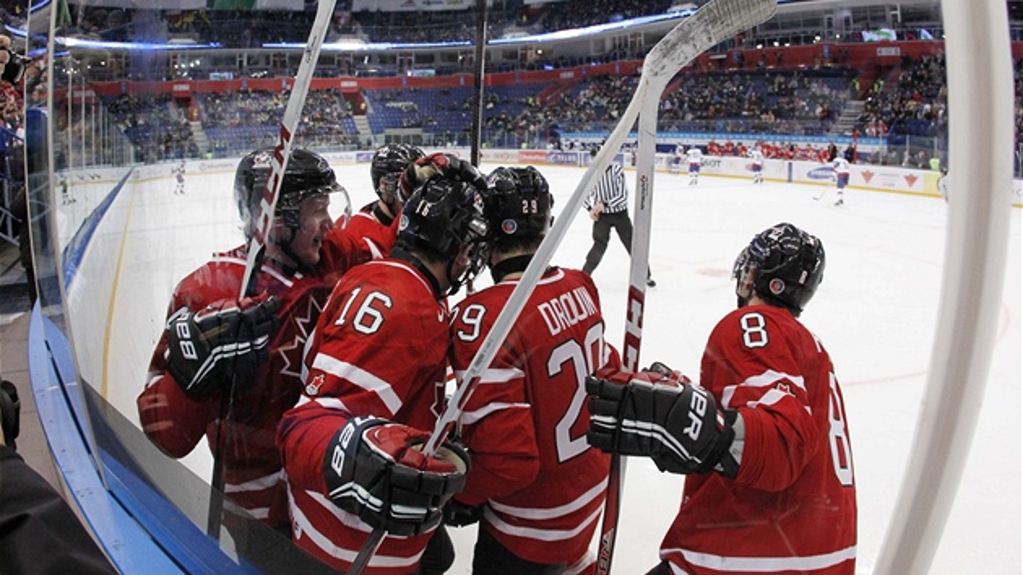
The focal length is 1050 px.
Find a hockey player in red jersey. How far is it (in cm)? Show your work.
Position in the image: (250, 335)
Endpoints: (224, 520), (309, 153)
Span in the image = sqrt((309 - 224)**2 + (520 - 153)**2) = 377 px
True span ~ 92.8 cm
Distance = focal length * true span / span in the image = 1050 * 92.8 / 377 = 258.5 cm
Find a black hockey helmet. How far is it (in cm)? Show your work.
Position in the image: (293, 185)
Endpoints: (234, 192), (336, 179)
Span in the image = sqrt((336 - 234)**2 + (192 - 179)**2) = 103 px
True span ~ 25.4 cm
Distance = focal length * true span / span in the image = 1050 * 25.4 / 103 = 258.9 cm
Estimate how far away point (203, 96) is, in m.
2.572
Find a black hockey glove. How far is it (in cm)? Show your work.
Position in the image: (660, 421)
Endpoints: (587, 390), (738, 465)
Span in the image = sqrt((738 - 587)**2 + (465 - 390)**2) = 169 px
True span ~ 32.7 cm
Distance = focal length * true span / span in the image = 1050 * 32.7 / 169 = 203.2 cm
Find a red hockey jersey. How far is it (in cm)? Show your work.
Position in the image: (263, 385)
Endpoints: (224, 489), (332, 229)
Span in the image = sqrt((332 - 224)**2 + (489 - 229)**2) = 282 px
True span ~ 70.1 cm
Distance = focal length * true span / span in the image = 1050 * 70.1 / 282 = 261.0 cm
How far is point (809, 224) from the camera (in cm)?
216.2
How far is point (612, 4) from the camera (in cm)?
205.6
